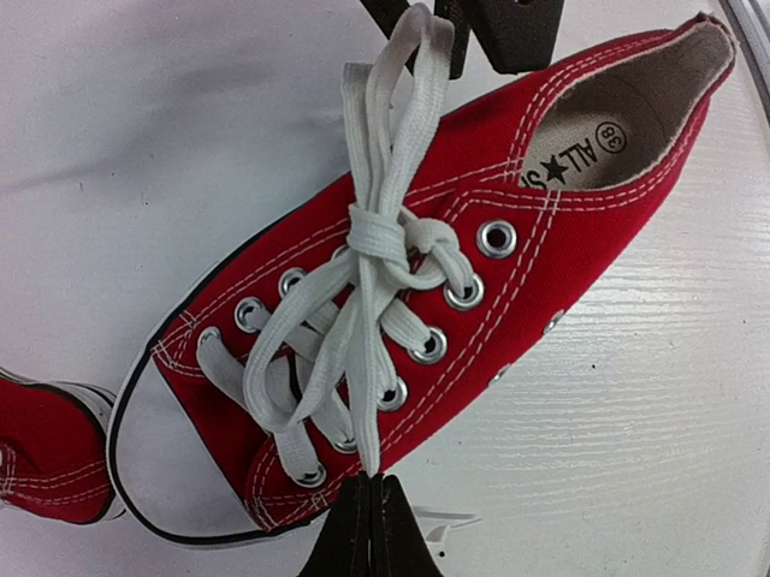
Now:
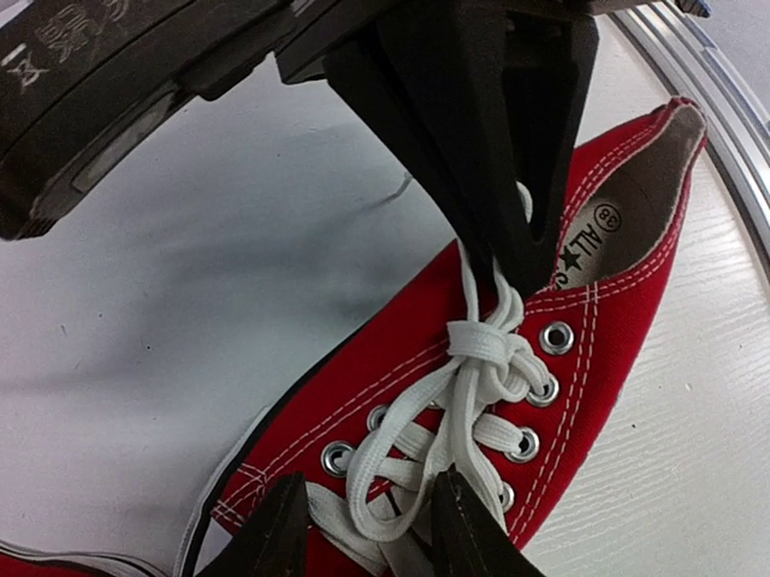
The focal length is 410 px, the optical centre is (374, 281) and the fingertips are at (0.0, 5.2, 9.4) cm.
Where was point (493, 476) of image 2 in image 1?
[388, 370]
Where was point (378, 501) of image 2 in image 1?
[278, 362]
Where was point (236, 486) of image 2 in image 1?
[173, 328]
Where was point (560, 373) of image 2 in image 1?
[489, 278]
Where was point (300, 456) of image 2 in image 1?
[222, 307]
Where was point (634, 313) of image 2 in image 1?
[595, 240]
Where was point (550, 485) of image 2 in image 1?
[446, 395]
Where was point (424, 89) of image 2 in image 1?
out of view
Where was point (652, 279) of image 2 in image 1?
[626, 210]
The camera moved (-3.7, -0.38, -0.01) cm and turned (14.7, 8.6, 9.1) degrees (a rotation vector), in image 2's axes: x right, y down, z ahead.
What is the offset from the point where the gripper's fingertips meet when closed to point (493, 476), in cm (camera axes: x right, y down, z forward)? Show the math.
In image 1: (388, 370)
Lens distortion: too large to triangulate
Depth by eye ≈ 9.0 cm
Right of the camera ≈ 2.9 cm
Down from the camera ≈ 4.8 cm
Offset = (right, down, depth) - fingertips = (2.9, 4.8, 9.0) - (0.0, 5.2, 9.4) = (2.9, -0.4, -0.4) cm
If I closed now, would that point be between the fingertips? maybe
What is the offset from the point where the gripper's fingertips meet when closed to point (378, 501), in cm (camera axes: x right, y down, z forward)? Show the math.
In image 1: (278, 362)
Lens distortion: significant, but it mostly cancels in the depth
Corrected for the turn = (278, 362) rotated by (-14.7, -8.6, -9.1) degrees = (223, 509)
Parallax in x = 223 - 378 = -155 px
Pixels from centre = 223 - 374 = -151 px
Depth = (focal length × move right - pixels from centre × move ahead) / parallax = (410 × (-3.7) - (-151) × (-0.01)) / (-155) = (-1517 - 1.51) / (-155) = -1518.51 / (-155) = 9.8 cm
Right of the camera ≈ 0.1 cm
Down from the camera ≈ 5.9 cm
Offset = (right, down, depth) - fingertips = (0.1, 5.9, 9.8) - (0.0, 5.2, 9.4) = (0.1, 0.7, 0.4) cm
If I closed now, would that point be between the fingertips? yes
